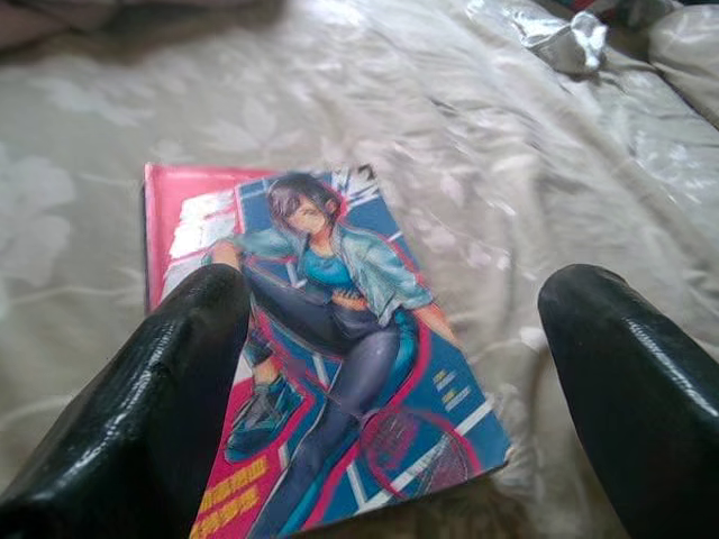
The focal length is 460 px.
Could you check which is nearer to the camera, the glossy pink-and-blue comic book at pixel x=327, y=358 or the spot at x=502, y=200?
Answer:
The glossy pink-and-blue comic book at pixel x=327, y=358
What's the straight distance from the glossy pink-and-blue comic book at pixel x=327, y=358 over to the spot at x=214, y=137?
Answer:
18.2 cm
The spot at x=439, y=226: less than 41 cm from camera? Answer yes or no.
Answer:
Yes
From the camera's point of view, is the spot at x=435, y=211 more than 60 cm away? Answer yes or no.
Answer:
No
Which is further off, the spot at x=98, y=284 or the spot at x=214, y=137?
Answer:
The spot at x=214, y=137
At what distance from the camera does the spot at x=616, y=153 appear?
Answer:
51.6 cm
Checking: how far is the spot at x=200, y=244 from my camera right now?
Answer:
23.7 cm
